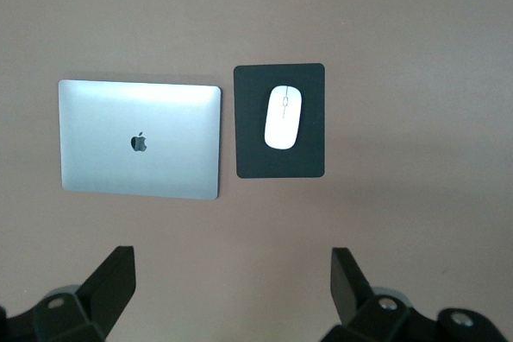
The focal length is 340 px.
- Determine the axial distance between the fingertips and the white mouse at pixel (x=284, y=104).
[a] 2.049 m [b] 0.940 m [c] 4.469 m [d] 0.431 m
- d
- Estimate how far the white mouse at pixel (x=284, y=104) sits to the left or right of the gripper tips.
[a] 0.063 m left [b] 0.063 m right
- b
